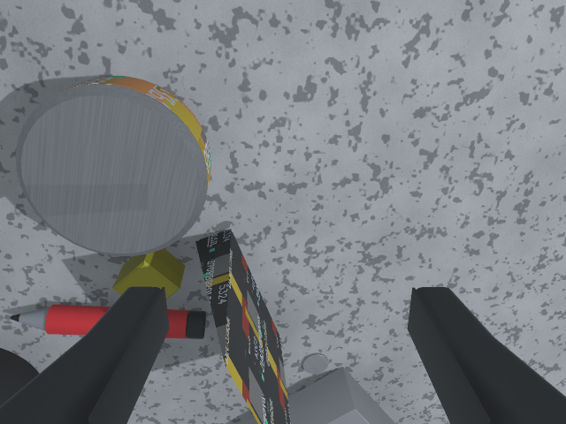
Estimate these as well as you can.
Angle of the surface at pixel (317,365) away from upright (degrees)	90
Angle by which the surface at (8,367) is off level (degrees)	83
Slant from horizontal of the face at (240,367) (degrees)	90
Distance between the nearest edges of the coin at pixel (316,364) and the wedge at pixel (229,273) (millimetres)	28
